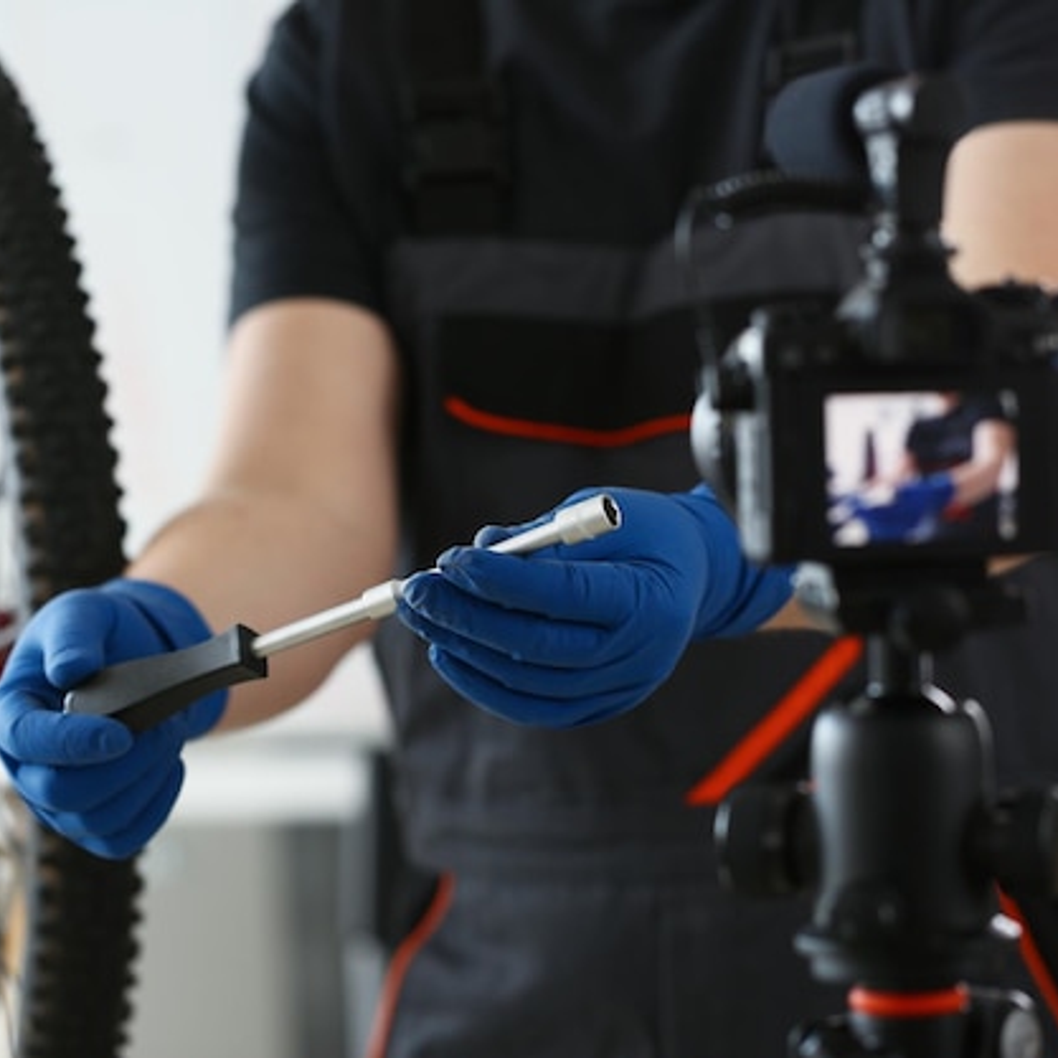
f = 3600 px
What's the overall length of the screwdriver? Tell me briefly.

In real life, the screwdriver is about 0.206m long.

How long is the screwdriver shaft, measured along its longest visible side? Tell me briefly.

The true length of the screwdriver shaft, not its pixel size, is 0.124m.

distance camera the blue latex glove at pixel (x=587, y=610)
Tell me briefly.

The blue latex glove at pixel (x=587, y=610) has a depth from the camera of 1.256m.

